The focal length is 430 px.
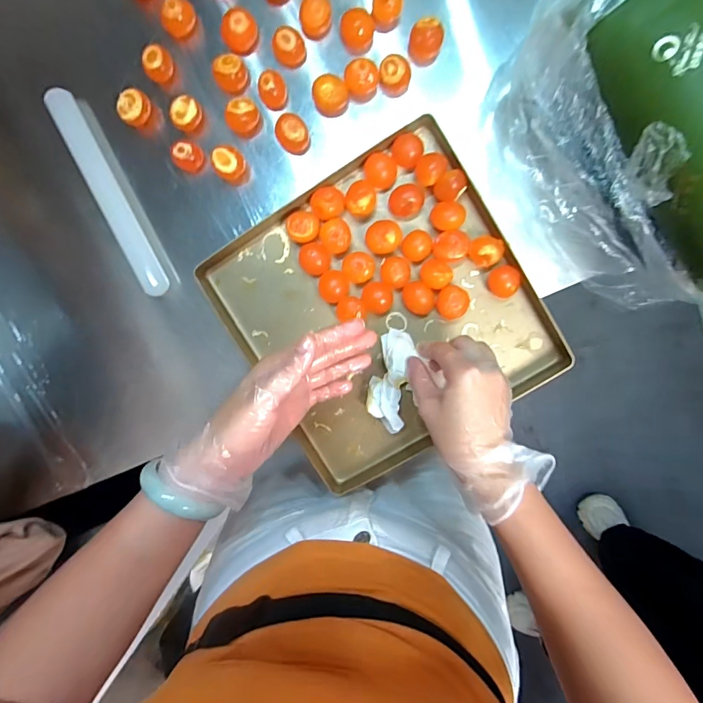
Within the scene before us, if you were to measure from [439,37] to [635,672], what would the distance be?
0.52 metres

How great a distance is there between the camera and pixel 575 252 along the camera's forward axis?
419mm

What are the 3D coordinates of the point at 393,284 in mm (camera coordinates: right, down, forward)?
(42, -67, 425)

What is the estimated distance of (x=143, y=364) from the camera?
951 mm

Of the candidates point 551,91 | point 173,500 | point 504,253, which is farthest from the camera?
point 504,253

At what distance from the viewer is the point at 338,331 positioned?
0.33m

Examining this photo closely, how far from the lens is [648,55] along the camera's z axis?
0.30 metres

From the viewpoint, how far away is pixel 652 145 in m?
0.31

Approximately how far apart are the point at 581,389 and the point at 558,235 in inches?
41.50

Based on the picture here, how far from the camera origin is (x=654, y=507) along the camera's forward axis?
132.9 centimetres

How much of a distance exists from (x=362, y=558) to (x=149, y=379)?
0.77m

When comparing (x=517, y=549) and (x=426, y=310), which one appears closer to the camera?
(x=517, y=549)

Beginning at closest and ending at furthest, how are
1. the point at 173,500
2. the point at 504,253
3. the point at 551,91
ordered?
the point at 173,500 < the point at 551,91 < the point at 504,253

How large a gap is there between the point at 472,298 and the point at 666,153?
0.628 ft

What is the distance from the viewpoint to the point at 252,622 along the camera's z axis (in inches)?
12.63

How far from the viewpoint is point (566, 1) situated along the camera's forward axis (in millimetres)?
315

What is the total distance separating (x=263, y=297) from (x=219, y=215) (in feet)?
0.32

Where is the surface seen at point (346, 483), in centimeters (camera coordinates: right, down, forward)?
(-0.6, 14.3, 46.1)

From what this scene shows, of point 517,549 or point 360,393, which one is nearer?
point 517,549

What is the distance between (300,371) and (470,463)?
0.15 metres

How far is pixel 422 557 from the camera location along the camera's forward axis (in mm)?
379

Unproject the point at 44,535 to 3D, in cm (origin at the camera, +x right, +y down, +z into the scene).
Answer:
(-38.9, 23.3, 54.0)

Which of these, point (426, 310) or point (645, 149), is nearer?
point (645, 149)
